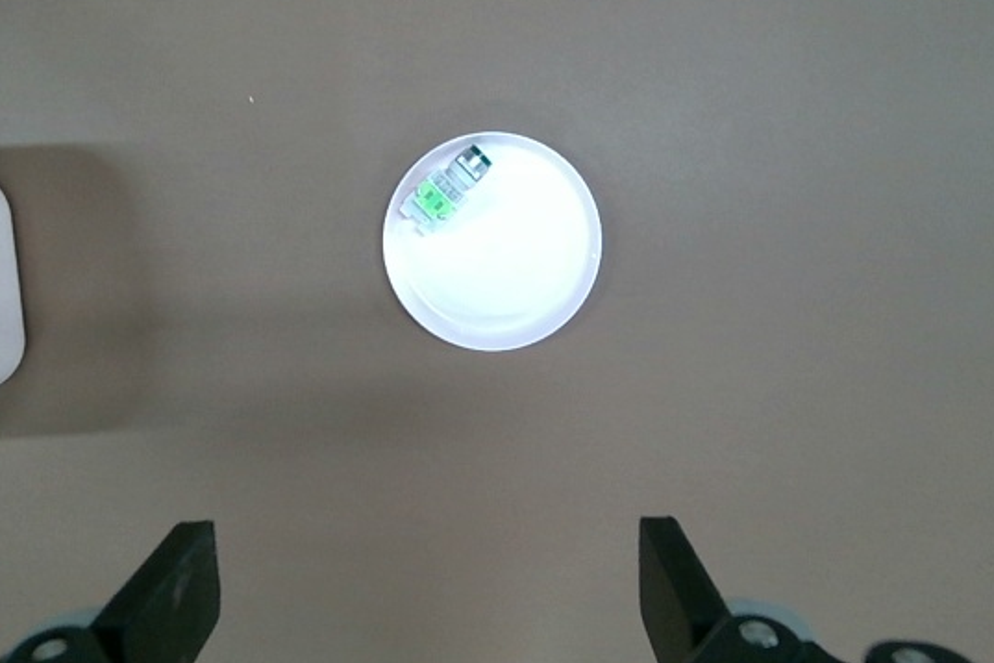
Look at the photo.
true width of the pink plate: 7 inches
